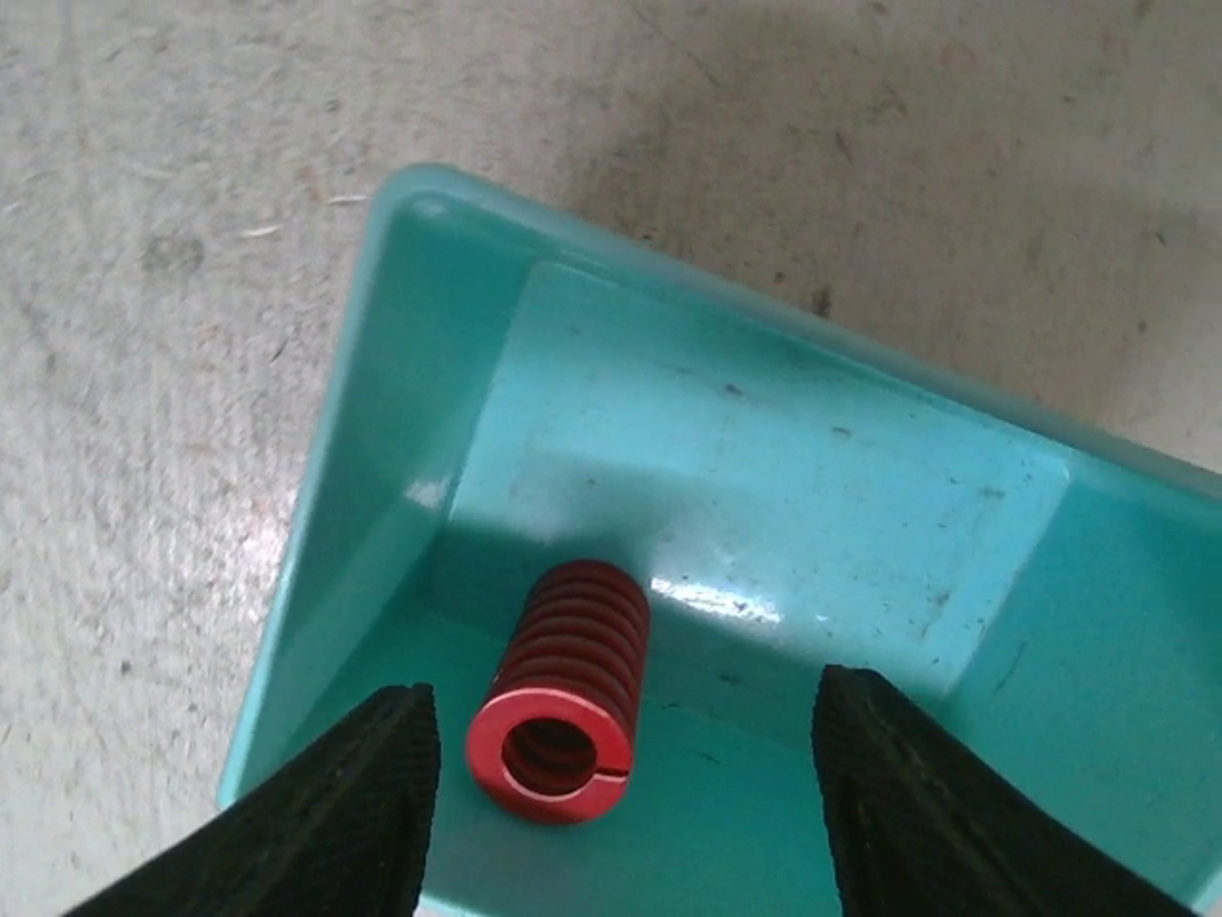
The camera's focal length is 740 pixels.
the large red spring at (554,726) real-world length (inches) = 2.1
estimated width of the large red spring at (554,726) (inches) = 1.1
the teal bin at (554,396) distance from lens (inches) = 6.4
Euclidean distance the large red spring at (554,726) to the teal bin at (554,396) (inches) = 2.7
